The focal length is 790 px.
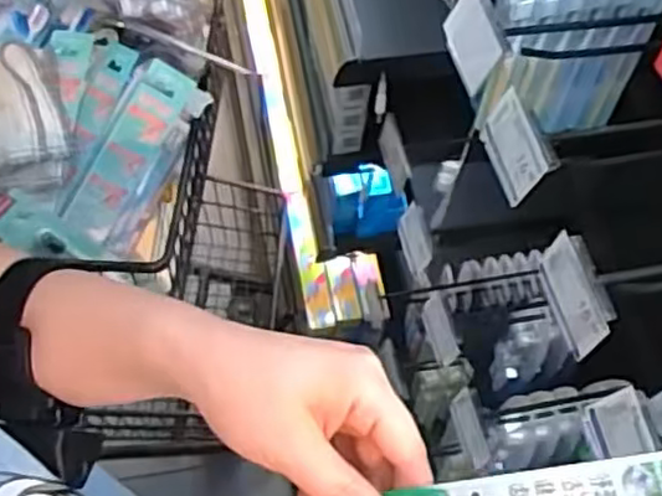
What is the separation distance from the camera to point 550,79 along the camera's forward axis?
766 mm

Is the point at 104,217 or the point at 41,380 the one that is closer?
the point at 41,380

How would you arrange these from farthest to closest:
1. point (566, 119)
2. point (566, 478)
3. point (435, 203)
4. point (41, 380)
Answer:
point (435, 203), point (566, 119), point (41, 380), point (566, 478)

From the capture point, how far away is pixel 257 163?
5.224 feet

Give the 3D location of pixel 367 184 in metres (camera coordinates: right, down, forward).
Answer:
(0.048, -0.085, 1.060)

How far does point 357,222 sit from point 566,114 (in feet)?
1.438

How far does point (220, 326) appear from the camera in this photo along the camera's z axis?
36.8cm

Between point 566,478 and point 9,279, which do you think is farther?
point 9,279

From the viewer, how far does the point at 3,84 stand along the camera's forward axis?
0.702m

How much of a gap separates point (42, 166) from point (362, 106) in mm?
353

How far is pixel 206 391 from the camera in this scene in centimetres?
35.4

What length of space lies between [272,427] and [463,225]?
911 mm

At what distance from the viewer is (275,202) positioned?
1351 mm

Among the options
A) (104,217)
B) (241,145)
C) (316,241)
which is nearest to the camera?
(104,217)

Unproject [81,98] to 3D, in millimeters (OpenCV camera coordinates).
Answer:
(-237, -142, 752)

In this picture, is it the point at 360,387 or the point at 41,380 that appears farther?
the point at 41,380

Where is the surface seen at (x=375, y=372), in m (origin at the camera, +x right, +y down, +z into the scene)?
(0.020, 0.055, 0.349)

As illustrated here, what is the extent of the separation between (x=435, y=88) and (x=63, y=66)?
1.239 feet

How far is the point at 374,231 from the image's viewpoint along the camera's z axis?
1.207m

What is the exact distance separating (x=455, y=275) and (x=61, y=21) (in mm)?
631

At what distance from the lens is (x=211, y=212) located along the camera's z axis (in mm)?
1383

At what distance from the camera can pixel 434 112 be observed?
0.882 metres

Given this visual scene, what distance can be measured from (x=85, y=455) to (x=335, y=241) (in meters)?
0.812
